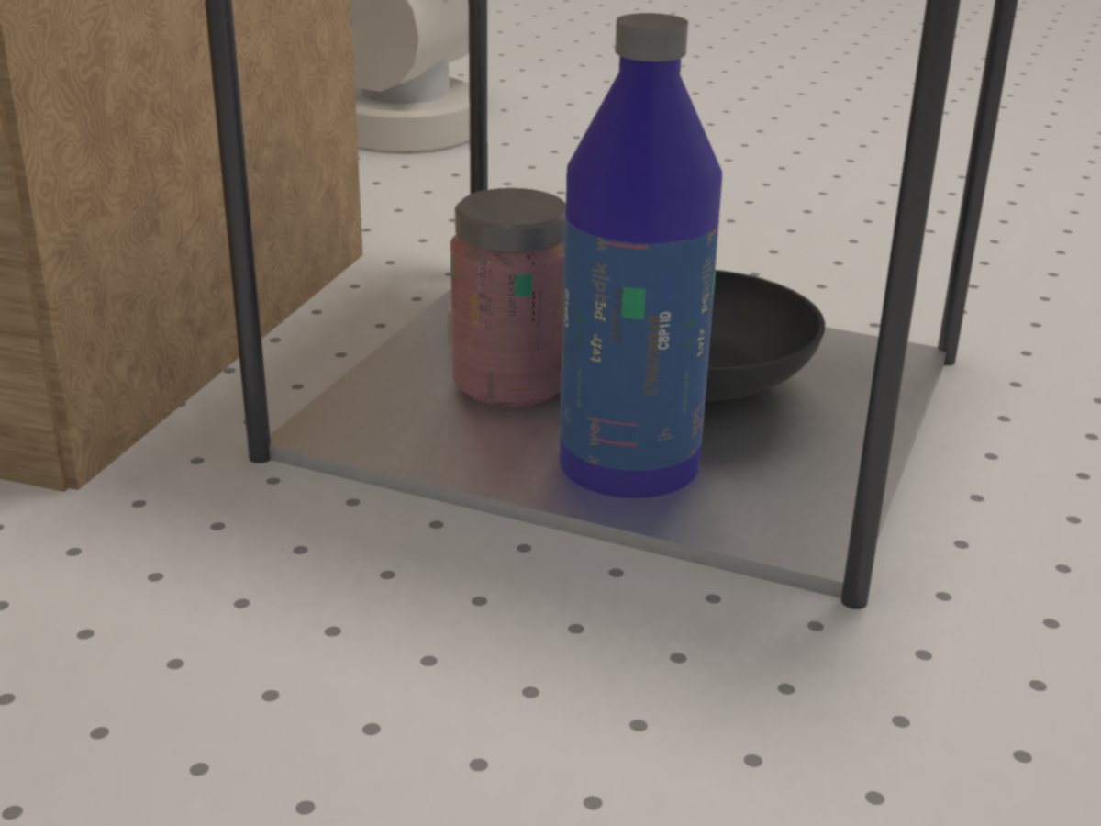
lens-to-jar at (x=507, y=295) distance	0.687 metres
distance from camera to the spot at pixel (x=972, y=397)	0.760 metres
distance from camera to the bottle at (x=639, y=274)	0.593 metres
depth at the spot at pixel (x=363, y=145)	1.118 metres
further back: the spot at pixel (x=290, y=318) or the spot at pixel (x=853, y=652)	The spot at pixel (x=290, y=318)
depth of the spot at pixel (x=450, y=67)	1.361 metres
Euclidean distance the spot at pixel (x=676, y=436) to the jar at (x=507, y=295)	0.116 metres
